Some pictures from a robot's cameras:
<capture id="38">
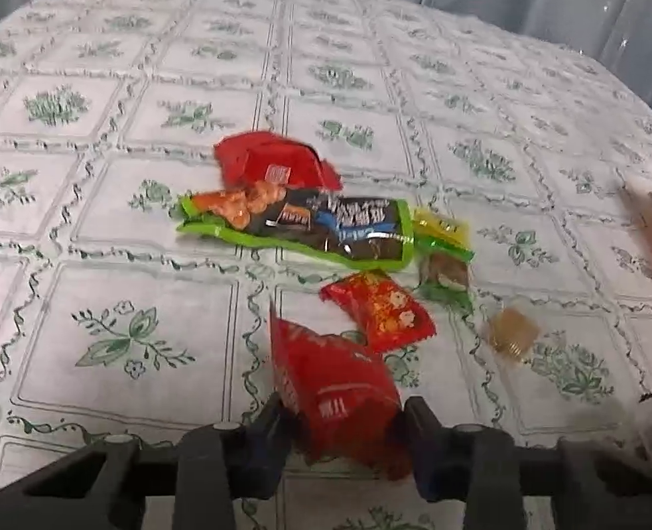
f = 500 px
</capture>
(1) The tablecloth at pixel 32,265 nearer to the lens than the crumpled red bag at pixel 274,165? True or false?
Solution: True.
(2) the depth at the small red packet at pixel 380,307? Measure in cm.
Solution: 20.3
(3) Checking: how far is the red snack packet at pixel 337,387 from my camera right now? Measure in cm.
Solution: 12.8
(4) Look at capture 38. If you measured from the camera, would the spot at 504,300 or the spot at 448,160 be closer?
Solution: spot at 504,300
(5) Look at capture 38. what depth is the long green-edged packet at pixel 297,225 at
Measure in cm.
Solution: 22.8
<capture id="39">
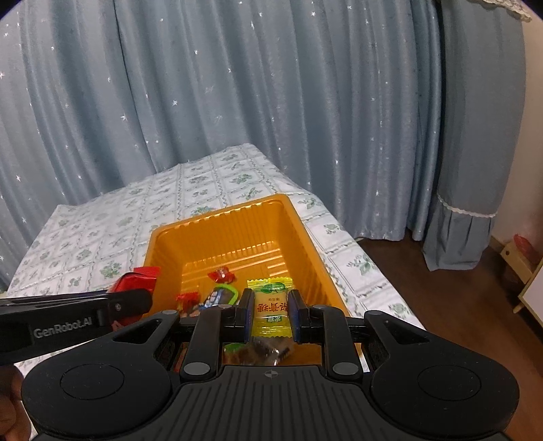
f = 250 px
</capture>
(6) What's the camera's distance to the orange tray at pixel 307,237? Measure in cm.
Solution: 28.9
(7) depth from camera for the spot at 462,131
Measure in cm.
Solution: 73.1
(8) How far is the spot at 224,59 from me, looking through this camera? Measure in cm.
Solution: 63.3
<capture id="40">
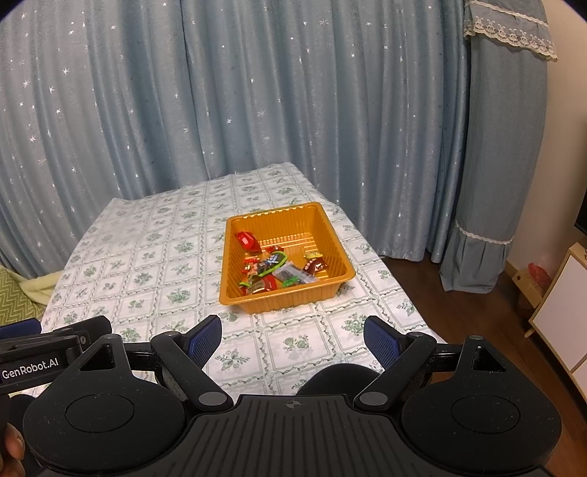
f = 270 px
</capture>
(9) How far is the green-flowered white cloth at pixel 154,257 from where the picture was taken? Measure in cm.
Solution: 63.0
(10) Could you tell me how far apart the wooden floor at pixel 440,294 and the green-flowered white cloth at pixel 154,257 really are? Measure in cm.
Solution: 143.5
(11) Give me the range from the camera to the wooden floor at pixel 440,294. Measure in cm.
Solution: 139.7
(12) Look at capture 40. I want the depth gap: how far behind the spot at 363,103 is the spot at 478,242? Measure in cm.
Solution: 21.3
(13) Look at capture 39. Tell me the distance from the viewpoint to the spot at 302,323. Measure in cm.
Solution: 9.4
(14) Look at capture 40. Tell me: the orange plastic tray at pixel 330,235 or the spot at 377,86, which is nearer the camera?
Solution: orange plastic tray at pixel 330,235
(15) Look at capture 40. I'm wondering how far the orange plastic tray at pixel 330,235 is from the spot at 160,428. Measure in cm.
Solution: 47.8
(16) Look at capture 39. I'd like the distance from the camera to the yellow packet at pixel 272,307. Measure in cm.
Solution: 13.5
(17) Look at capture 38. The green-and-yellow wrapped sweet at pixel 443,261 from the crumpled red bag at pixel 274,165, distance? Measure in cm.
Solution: 10.0
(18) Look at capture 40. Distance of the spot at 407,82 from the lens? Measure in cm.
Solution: 102.4
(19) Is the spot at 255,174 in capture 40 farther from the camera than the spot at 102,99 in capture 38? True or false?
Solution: True.
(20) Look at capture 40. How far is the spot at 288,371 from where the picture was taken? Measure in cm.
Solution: 36.6
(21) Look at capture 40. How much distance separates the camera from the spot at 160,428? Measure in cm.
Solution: 4.4
